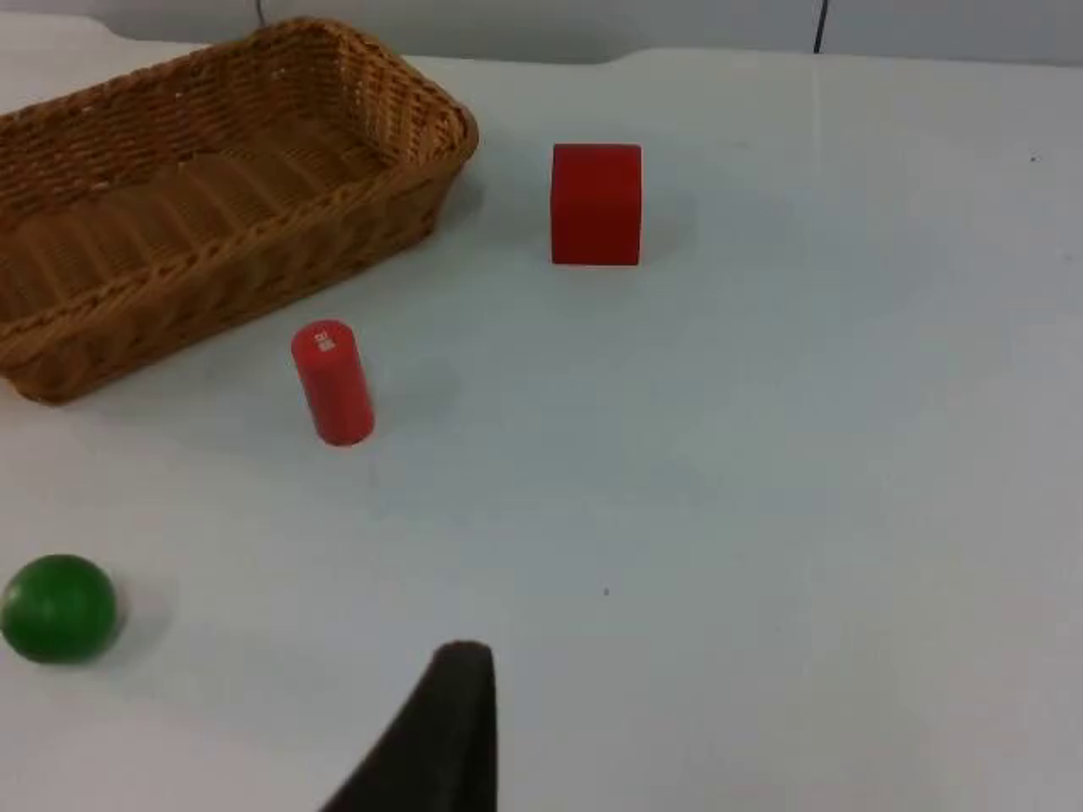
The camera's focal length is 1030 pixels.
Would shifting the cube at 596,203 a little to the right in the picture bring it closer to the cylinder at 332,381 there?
no
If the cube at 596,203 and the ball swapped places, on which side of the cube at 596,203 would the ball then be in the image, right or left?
right
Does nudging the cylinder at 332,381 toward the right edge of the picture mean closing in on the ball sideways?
no
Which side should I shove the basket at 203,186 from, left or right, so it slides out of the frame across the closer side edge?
right
